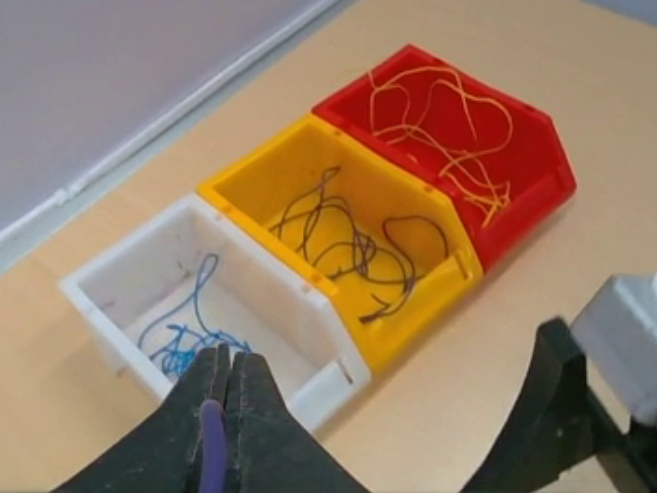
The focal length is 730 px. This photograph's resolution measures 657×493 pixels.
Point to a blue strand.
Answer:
(209, 453)

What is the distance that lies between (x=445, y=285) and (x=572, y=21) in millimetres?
409

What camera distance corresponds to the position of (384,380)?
0.52 metres

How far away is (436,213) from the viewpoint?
52.7 centimetres

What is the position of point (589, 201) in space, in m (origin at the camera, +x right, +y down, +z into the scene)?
(0.215, -0.036, 0.628)

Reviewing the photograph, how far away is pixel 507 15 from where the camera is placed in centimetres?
79.9

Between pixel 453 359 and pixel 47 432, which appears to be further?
pixel 453 359

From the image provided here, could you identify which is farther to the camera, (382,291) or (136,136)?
(136,136)

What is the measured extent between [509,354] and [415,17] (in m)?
0.42

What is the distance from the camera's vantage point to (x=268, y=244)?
0.49 metres

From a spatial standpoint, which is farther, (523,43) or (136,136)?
(523,43)

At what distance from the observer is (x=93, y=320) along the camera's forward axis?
1.495 feet

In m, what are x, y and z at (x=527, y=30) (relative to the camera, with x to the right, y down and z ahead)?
(0.203, -0.221, 0.782)

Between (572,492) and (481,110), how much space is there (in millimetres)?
300

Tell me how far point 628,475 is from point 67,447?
35.2cm

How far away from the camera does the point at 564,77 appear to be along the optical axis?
28.84 inches

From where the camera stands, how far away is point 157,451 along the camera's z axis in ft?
0.29

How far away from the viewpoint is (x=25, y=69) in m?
0.55
